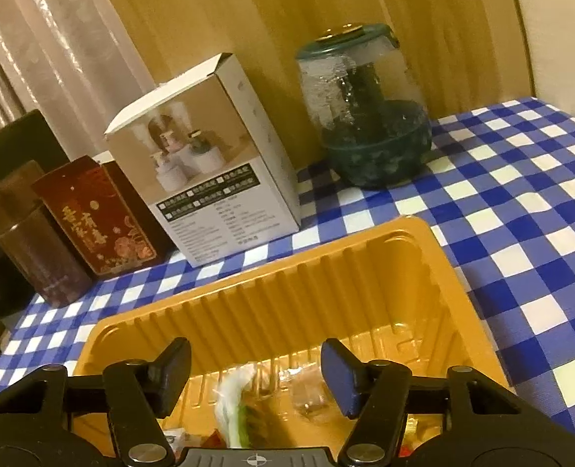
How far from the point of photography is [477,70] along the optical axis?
432 millimetres

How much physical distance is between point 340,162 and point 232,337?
8.69 inches

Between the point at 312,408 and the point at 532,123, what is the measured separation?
42.6cm

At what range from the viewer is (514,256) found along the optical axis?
0.252 metres

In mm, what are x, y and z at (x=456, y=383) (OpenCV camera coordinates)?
(42, 35, 78)

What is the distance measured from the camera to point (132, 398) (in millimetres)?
71

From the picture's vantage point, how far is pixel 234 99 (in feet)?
1.051

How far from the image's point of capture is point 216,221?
38.3cm

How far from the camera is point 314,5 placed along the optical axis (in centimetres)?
38.7

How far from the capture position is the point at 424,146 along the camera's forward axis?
1.213 ft

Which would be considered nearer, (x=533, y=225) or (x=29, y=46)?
(x=533, y=225)

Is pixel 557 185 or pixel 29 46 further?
pixel 29 46

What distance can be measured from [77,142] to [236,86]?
127.0 cm

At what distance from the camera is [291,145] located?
48.2 centimetres

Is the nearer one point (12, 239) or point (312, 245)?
point (312, 245)

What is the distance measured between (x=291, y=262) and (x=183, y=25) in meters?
0.334

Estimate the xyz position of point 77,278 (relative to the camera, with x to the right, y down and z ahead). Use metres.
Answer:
(-0.290, 0.059, 0.453)

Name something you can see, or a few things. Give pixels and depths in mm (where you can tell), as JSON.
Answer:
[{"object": "clear wrapper", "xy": [308, 396]}, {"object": "white-and-green packet", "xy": [237, 401], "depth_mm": 223}]
